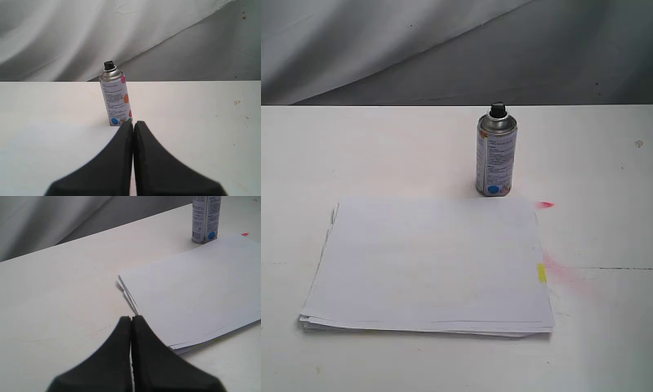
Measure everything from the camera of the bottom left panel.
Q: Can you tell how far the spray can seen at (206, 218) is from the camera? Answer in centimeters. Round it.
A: 46cm
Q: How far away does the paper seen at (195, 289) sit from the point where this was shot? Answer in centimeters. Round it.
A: 36cm
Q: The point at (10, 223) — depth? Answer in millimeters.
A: 758mm
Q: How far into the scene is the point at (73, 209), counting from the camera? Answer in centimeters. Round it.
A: 84cm
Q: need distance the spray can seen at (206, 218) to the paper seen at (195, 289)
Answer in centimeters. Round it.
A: 20cm
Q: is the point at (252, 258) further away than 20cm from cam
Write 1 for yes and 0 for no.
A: 1
